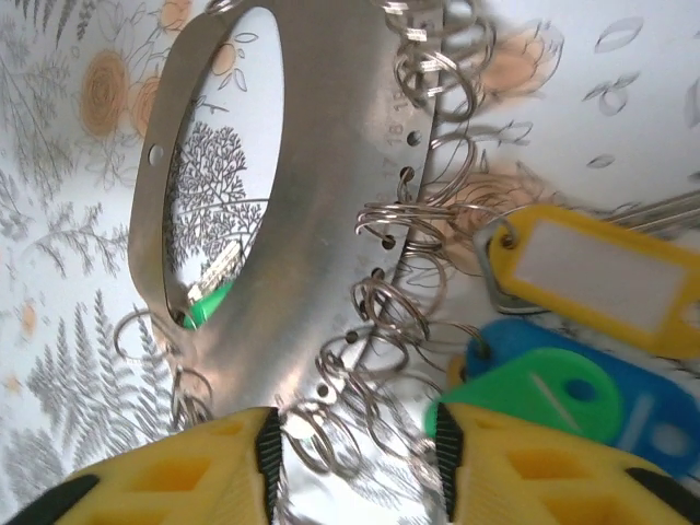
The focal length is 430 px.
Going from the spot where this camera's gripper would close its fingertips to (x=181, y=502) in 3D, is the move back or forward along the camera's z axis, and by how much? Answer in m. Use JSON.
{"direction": "back", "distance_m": 0.036}

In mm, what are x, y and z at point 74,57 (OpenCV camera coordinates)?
(-139, -102, 210)

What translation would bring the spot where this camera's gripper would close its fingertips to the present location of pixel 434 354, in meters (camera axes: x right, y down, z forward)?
(0.020, -0.011, 0.020)

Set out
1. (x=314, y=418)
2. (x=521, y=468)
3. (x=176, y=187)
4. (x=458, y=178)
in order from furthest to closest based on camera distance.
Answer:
1. (x=176, y=187)
2. (x=314, y=418)
3. (x=458, y=178)
4. (x=521, y=468)

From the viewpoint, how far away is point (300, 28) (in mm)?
137

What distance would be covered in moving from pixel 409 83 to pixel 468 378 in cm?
8.0

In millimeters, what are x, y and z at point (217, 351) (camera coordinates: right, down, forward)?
(-49, 32, 155)

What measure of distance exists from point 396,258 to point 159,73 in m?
0.13

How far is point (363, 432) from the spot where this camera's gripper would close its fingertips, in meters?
0.03

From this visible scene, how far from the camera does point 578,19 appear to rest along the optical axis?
0.10 meters

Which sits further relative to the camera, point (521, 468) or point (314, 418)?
point (314, 418)

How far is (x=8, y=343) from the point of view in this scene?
0.805 ft

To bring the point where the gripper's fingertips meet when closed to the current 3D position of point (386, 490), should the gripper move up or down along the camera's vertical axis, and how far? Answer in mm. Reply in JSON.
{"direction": "down", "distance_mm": 29}

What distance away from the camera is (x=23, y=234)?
23.7cm

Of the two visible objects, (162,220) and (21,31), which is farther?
(21,31)

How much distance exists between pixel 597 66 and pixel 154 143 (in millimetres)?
159

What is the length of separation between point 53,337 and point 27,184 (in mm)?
88

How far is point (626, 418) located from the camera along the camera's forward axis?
0.285 feet

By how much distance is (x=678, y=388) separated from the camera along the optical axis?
0.278ft

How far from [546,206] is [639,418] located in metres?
0.05

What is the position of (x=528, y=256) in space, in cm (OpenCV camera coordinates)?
(4.1, -0.1, 9.9)

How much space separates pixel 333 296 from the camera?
0.13m

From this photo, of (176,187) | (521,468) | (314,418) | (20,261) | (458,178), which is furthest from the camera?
(20,261)

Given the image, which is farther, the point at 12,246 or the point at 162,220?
the point at 12,246

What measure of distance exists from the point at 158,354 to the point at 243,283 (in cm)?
5.7

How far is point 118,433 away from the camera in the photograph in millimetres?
187

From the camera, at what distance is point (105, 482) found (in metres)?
0.06
